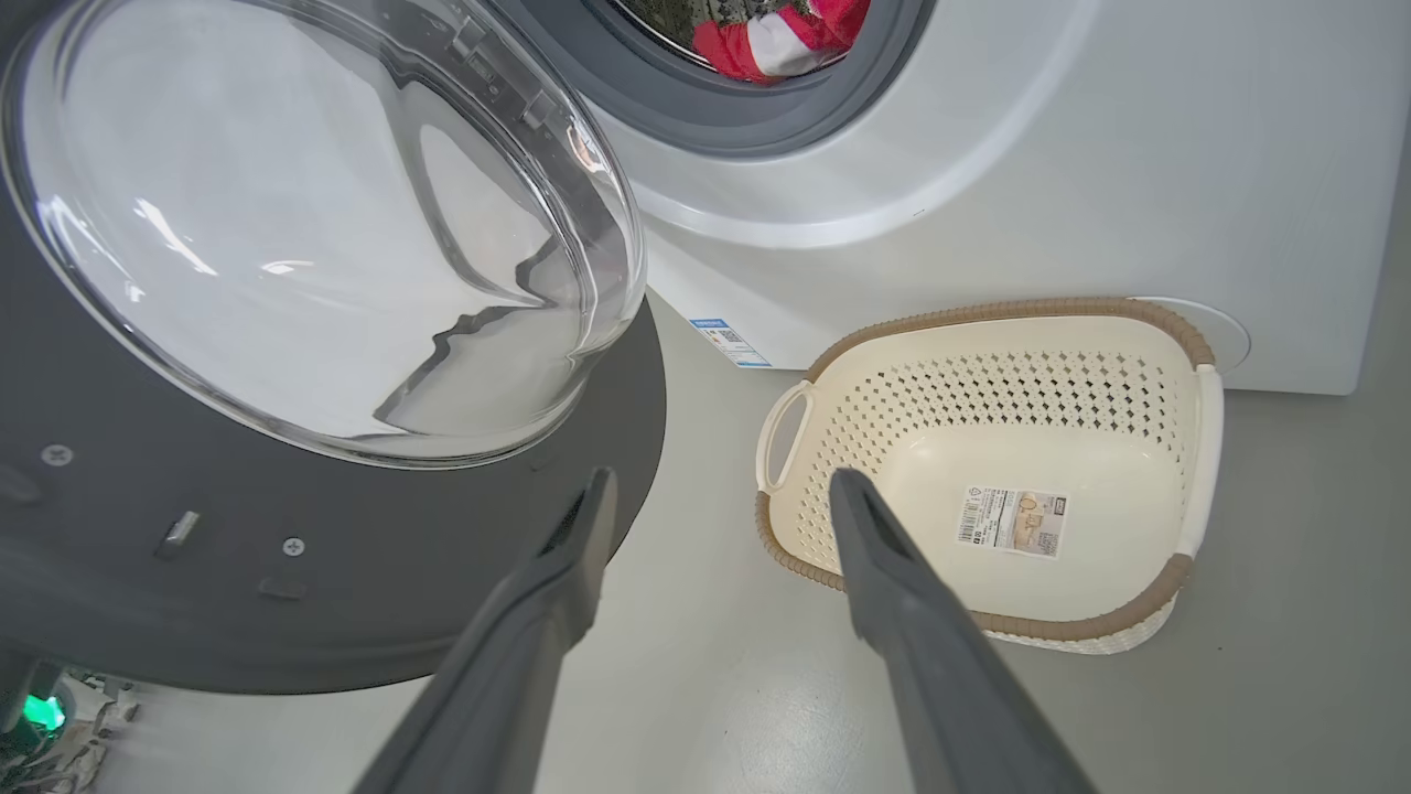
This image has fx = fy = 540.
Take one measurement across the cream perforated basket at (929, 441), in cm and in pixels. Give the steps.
Real span ≈ 30.7 cm
Edges: (772, 410), (1211, 498)
Span in the image = √((1211 - 772)² + (498 - 410)²) = 448 px
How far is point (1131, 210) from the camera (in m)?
0.303
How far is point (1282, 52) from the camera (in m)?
0.204
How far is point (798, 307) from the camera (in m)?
0.566
